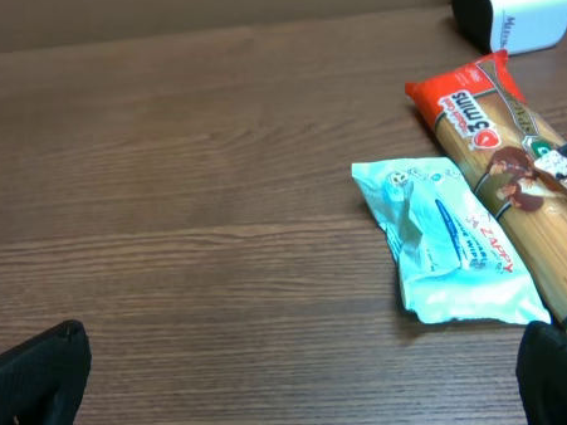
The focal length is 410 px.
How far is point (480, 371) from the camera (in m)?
0.219
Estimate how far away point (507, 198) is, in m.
0.265
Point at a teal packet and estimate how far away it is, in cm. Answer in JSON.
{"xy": [465, 279], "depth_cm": 23.5}
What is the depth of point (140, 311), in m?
0.267
